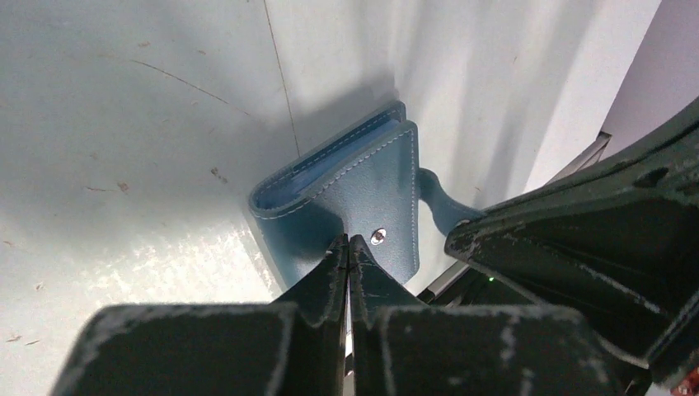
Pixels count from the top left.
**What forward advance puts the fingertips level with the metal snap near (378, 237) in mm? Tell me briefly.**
Approximately 11 mm.

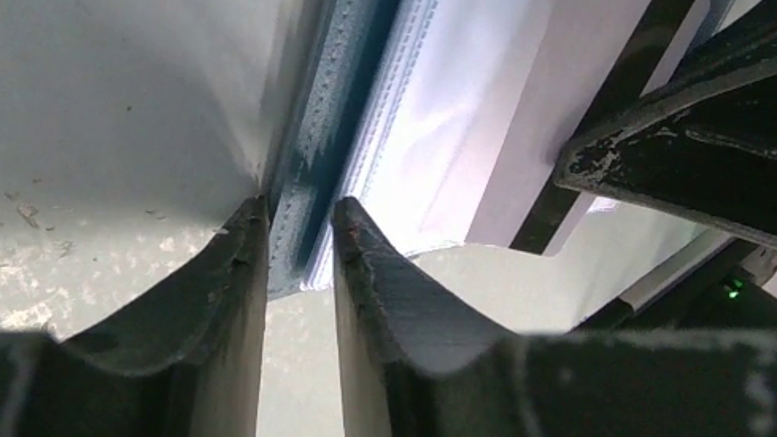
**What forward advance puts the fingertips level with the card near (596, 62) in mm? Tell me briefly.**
Approximately 47 mm.

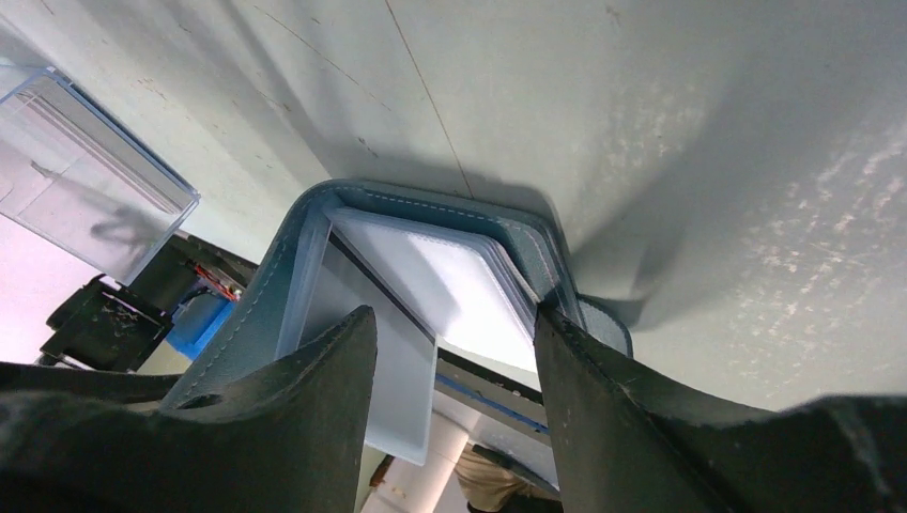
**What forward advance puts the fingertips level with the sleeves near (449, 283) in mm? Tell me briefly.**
Approximately 6 mm.

